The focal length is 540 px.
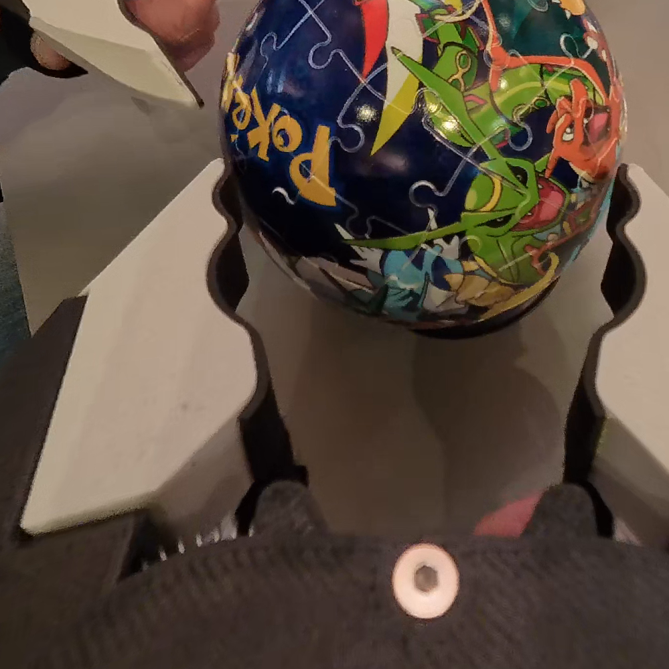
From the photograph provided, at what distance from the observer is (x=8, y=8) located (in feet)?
0.555

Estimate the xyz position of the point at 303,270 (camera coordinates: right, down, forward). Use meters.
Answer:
(-0.007, -0.019, 0.150)

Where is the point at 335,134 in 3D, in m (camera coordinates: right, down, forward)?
(0.001, -0.046, 0.117)

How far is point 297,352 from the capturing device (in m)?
0.239

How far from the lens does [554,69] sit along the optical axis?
10.8cm

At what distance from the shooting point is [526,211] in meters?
0.117

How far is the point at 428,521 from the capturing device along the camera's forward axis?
0.193 meters

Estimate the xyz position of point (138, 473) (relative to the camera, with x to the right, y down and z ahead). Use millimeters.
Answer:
(-21, 14, 72)

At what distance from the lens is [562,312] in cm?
19.8

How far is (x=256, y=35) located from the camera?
130 mm

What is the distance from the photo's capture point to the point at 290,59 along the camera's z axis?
119 millimetres

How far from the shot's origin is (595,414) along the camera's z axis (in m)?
0.070
